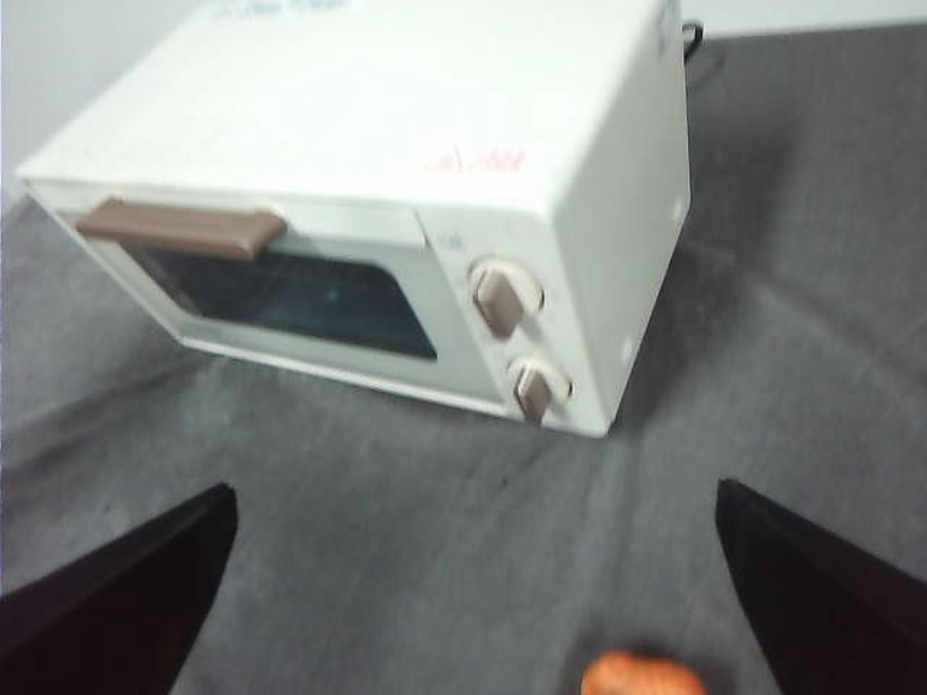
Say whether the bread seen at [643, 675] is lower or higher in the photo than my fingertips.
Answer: Lower
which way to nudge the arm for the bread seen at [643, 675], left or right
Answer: Right!
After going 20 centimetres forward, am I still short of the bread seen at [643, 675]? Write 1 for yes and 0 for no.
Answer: 0
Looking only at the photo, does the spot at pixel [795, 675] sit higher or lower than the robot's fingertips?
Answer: Lower
